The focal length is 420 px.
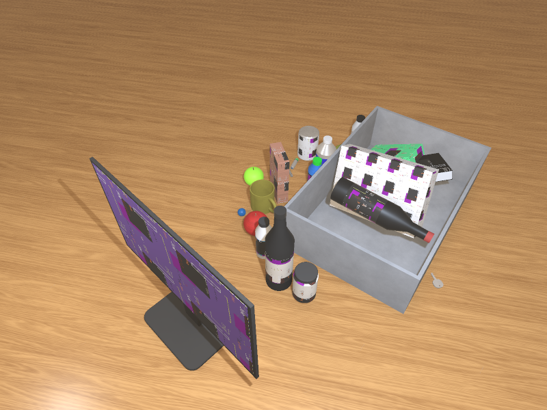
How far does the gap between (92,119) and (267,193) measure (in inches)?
33.15

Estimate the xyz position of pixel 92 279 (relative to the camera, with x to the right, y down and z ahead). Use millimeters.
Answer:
(-520, 213, 1201)

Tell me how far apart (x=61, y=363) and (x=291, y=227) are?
681 millimetres

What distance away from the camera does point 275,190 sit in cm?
137.8

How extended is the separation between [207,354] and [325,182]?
63.1 cm

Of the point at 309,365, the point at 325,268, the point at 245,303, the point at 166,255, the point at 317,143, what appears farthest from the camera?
the point at 317,143

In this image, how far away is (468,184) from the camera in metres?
1.220

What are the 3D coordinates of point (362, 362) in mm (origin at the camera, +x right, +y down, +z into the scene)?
(221, 393, 1040)

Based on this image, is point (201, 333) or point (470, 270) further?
point (470, 270)

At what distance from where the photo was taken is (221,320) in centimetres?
84.8

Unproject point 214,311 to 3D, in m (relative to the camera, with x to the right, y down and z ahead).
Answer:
(-0.121, 0.219, 0.853)

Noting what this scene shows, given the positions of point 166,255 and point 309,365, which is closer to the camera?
point 166,255

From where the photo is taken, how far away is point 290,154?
1565 millimetres

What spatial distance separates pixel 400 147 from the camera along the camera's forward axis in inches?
55.07

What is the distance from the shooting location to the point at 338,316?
1.124m

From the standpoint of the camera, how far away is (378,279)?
109.8 centimetres

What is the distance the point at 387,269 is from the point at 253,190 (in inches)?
20.50

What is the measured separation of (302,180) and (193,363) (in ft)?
2.367

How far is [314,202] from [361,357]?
0.495 metres

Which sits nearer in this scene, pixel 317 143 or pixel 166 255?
pixel 166 255

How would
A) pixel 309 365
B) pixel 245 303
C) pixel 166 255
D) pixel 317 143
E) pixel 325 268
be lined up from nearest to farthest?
pixel 245 303 < pixel 166 255 < pixel 309 365 < pixel 325 268 < pixel 317 143

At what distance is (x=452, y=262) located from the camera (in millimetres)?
1242

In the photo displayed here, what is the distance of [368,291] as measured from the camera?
1.160 metres
